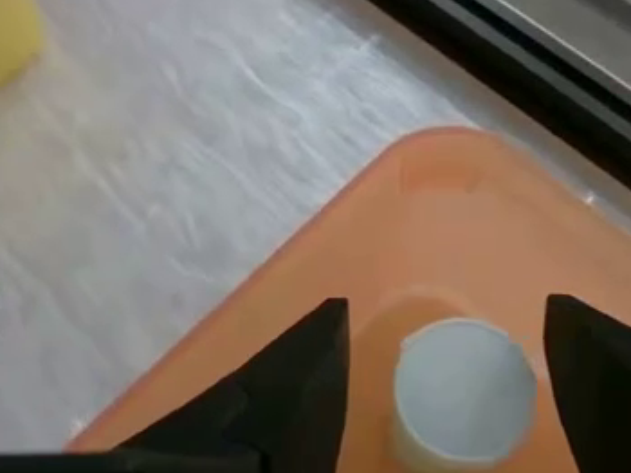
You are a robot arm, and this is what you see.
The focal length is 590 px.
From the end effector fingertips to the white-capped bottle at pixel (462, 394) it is 1.2 centimetres.
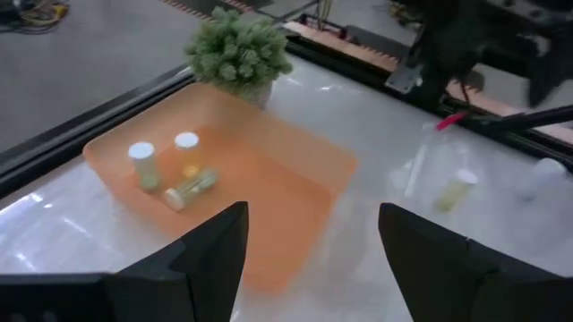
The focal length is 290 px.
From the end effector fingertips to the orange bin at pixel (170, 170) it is 30.7 centimetres.
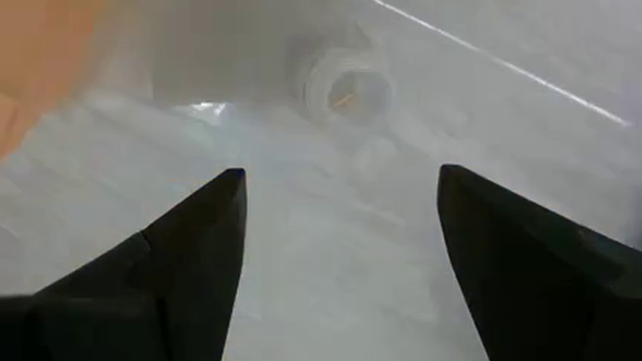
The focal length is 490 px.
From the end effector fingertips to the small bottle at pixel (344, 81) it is 11.5 centimetres.
